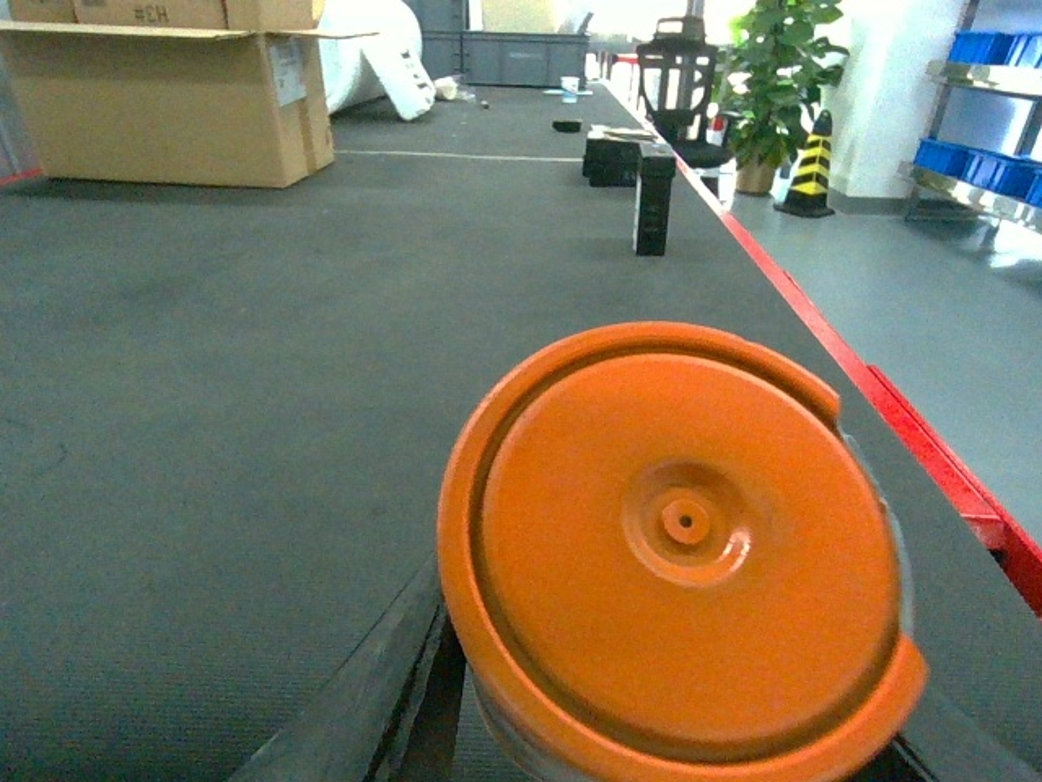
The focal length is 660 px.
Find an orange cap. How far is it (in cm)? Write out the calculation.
Pixel: (671, 574)
Endpoints: (453, 620), (884, 512)
Size in the image = sqrt((884 - 453)**2 + (620 - 512)**2) = 444 px
Actual size ~ 4.5 cm
Distance = focal length * actual size / size in the image = 660 * 4.5 / 444 = 6.7 cm
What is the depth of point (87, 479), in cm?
45.5
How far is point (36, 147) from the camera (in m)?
1.16
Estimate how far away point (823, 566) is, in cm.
6.5
